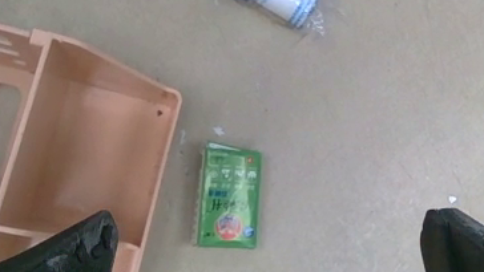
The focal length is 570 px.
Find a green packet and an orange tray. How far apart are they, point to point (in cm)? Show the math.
Green packet: pixel (229, 194), depth ≈ 32.5 cm
Orange tray: pixel (84, 121), depth ≈ 32.1 cm
Difference across the image ≈ 9.1 cm
Depth difference = 32.5 - 32.1 = 0.4 cm
Distance = √(difference across the image² + depth difference²) = √(9.1² + 0.4²) = 9.1 cm
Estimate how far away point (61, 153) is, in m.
0.315
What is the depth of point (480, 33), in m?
0.415
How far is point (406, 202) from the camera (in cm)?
38.0
